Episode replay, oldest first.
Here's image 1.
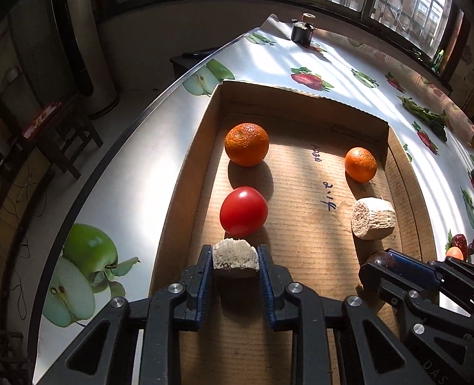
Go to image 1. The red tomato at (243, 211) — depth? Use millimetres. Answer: 115 mm.
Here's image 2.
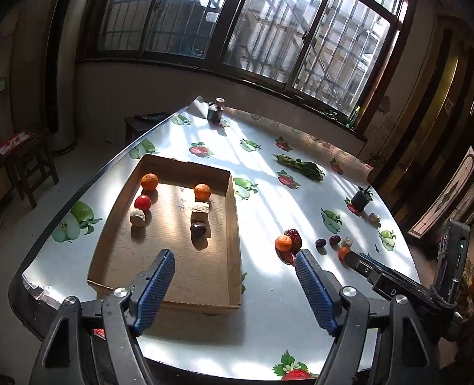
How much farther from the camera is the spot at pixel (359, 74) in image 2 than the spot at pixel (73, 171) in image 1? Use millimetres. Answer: 175 mm.
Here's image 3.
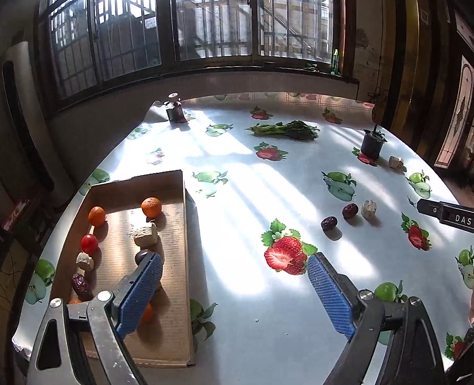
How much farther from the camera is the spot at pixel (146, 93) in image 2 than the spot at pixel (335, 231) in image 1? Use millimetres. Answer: 1185 mm.
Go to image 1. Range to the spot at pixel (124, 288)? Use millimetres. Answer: 109 mm.
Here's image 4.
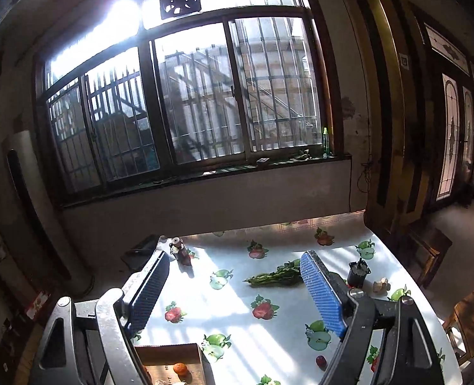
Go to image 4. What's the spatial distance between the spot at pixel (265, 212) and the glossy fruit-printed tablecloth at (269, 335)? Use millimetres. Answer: 1068 mm.
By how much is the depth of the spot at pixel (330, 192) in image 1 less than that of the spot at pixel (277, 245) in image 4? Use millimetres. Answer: 562 mm.
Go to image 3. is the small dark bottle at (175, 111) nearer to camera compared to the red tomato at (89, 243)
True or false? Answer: False.
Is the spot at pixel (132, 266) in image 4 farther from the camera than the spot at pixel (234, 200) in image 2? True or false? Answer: True.
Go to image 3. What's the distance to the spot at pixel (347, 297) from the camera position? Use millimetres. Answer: 64 mm.
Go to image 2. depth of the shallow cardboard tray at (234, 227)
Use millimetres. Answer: 337 mm.
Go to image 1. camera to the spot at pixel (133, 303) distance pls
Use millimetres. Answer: 67 mm.
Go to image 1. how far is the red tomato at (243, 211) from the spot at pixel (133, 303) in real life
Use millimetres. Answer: 78 mm.
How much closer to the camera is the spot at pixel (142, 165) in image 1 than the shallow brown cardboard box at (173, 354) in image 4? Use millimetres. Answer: 206 mm.
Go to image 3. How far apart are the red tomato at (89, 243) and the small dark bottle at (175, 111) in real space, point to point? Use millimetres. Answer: 521 mm.
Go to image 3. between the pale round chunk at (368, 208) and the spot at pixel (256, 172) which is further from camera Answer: The spot at pixel (256, 172).
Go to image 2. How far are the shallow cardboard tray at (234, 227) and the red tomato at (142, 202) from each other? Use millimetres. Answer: 164 mm.
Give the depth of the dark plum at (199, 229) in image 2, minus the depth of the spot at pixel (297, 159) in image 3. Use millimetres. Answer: -101 mm.
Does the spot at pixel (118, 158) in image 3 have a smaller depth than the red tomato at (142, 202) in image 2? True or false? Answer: False.
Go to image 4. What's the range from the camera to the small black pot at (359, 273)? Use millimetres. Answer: 445 mm.
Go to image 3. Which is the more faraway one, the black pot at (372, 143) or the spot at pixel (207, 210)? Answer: The black pot at (372, 143).
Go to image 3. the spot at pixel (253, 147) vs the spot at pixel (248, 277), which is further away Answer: The spot at pixel (253, 147).
